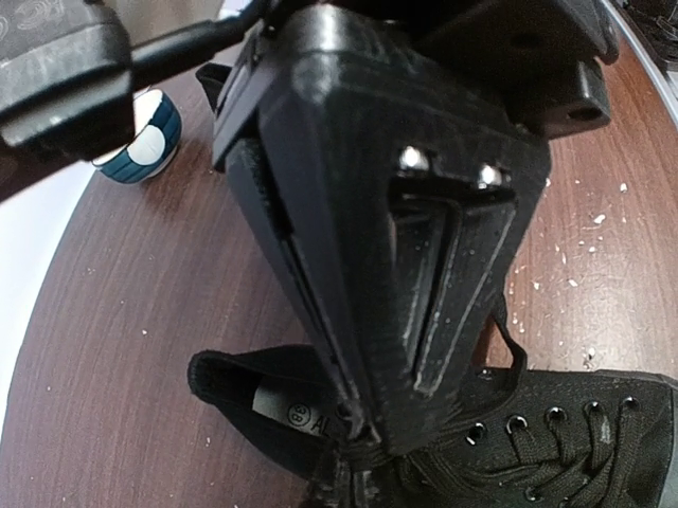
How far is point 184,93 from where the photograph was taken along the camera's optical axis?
436 mm

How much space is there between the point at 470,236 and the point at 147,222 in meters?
0.34

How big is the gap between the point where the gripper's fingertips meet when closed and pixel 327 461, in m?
0.02

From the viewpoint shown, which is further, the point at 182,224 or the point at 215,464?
the point at 182,224

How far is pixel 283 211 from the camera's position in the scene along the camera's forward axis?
0.239 feet

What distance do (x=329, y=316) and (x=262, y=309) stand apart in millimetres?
170

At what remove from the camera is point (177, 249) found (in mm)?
285

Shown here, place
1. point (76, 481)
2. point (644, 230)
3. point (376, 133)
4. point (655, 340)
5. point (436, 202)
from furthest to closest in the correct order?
1. point (76, 481)
2. point (644, 230)
3. point (655, 340)
4. point (436, 202)
5. point (376, 133)

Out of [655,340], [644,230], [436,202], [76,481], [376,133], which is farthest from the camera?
[76,481]

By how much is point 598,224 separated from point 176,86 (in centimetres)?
56.8

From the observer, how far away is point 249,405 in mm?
171

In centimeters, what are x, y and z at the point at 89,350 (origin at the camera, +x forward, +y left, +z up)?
(27.5, 24.9, -8.3)

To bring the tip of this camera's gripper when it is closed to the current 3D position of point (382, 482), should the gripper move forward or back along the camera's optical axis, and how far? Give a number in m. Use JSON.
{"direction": "back", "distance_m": 0.025}

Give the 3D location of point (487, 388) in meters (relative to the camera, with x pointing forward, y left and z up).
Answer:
(0.123, -0.053, -0.047)

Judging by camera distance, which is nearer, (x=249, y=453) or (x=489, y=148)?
(x=489, y=148)

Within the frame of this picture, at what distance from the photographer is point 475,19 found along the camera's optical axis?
4.5 centimetres

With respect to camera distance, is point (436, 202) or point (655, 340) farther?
point (655, 340)

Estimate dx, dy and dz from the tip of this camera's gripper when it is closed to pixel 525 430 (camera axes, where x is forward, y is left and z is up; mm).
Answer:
(14, -62, -6)

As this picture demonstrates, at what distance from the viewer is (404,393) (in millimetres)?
71

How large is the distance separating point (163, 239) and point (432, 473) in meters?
0.29

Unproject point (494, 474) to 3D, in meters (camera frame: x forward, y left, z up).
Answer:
(0.099, -0.049, -0.071)

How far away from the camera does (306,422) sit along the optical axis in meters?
0.17

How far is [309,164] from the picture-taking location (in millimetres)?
52

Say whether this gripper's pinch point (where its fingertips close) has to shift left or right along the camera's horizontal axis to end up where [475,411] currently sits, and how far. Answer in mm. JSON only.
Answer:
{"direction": "right", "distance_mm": 45}

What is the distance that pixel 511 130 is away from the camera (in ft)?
0.22

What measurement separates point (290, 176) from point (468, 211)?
3.8cm

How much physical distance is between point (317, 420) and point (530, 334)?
117 mm
